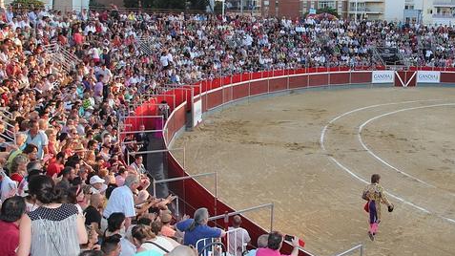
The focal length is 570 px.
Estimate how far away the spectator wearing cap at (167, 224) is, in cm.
687.1
